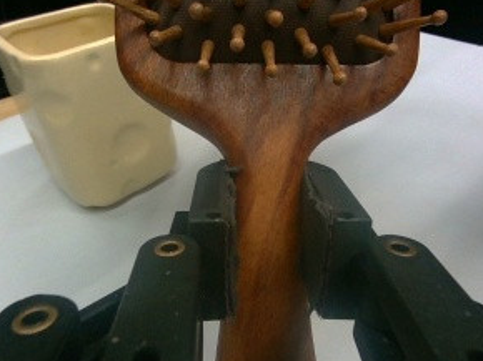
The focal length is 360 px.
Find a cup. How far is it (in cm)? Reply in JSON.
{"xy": [100, 133], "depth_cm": 21.5}
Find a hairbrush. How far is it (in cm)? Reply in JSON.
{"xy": [270, 59], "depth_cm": 7.8}
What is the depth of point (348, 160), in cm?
28.6
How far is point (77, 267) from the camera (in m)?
0.219
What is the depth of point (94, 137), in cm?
21.3
